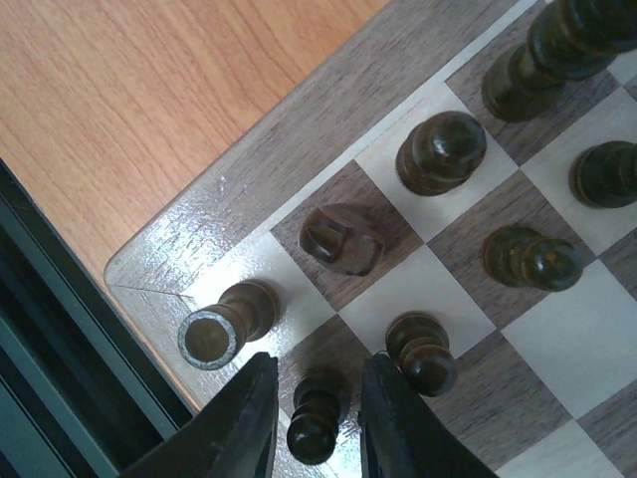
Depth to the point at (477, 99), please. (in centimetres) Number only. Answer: 10.0
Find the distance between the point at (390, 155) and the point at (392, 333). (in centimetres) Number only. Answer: 4.7
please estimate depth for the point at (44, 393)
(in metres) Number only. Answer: 0.155
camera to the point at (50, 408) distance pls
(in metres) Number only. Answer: 0.155
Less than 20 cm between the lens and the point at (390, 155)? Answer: Yes.
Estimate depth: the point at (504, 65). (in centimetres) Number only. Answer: 8.6
